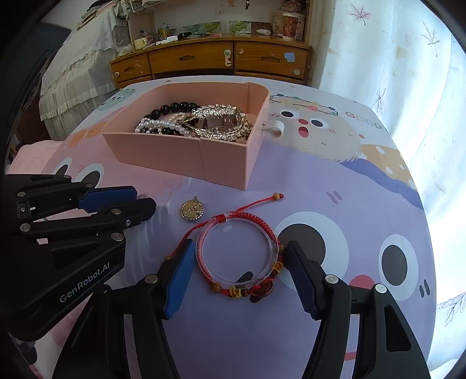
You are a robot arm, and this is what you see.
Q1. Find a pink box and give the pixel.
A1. x=163, y=149

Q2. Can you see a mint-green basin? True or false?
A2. False.

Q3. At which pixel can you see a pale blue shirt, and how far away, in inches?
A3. There isn't a pale blue shirt in this view.

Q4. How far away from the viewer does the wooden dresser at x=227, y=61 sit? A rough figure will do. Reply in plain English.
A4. Somewhere near 26 in.

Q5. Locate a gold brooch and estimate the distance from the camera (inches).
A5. x=191, y=209, 6 in

